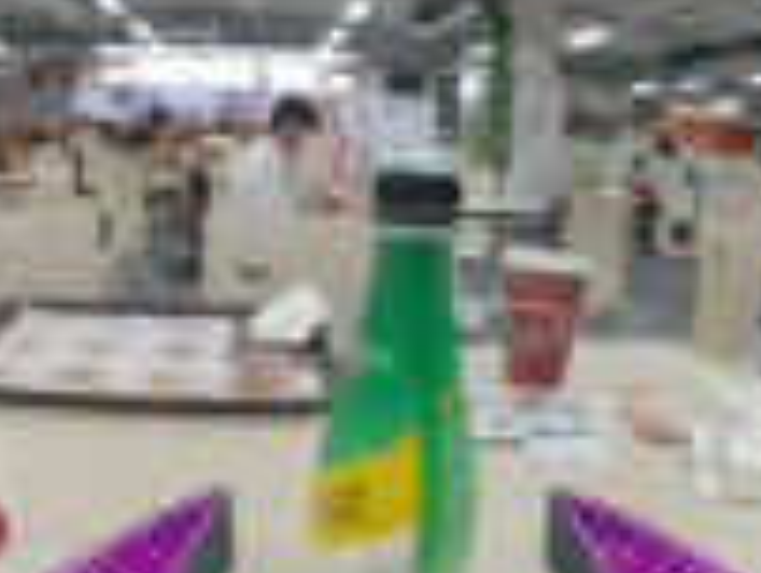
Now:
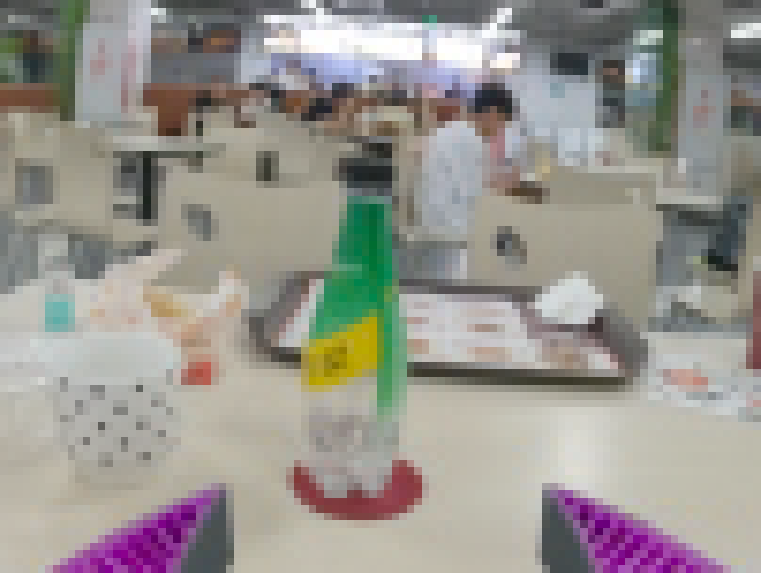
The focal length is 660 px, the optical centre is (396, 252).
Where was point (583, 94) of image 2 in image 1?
[418, 112]
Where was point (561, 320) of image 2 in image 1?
[276, 338]
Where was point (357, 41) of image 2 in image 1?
[192, 70]
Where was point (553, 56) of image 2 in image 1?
[388, 77]
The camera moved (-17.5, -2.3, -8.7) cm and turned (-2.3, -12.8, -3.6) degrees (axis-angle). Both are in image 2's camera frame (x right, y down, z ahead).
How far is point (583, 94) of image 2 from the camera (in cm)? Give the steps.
Match in image 1: (418, 112)
Lens distortion: too large to triangulate
Estimated depth: about 736.0 cm
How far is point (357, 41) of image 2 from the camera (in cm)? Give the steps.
Match in image 1: (192, 70)
Lens distortion: too large to triangulate
Estimated depth: about 740.0 cm
